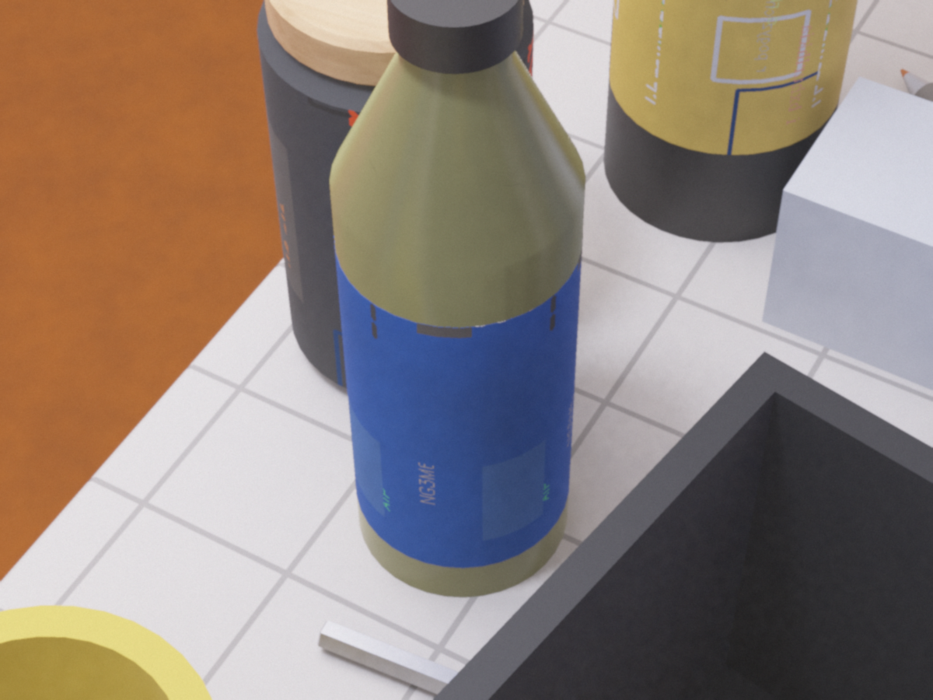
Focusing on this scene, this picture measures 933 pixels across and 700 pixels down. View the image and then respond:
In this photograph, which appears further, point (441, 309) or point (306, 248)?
point (306, 248)

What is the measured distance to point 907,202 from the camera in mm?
556

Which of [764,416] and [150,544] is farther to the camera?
[150,544]

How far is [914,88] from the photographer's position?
663 millimetres

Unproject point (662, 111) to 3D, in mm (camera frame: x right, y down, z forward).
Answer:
(62, -75, 593)

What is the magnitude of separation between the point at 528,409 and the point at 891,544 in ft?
0.324

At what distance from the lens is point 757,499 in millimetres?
459

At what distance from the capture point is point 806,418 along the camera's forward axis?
426 mm

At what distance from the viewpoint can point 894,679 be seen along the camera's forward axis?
0.467 m

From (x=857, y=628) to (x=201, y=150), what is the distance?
5.067 ft

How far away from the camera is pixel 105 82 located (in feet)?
6.589

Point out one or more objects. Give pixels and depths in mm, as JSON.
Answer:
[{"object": "bottle", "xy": [459, 302], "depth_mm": 442}]

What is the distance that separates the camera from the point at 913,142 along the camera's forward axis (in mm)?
573

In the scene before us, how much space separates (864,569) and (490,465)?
3.96 inches

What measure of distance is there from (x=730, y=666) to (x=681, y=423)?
0.292 feet

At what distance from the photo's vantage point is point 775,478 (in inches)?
17.65

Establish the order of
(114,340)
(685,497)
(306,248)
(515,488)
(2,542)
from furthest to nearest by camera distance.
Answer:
(114,340), (2,542), (306,248), (515,488), (685,497)

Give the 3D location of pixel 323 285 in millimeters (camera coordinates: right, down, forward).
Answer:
(-42, -19, 549)
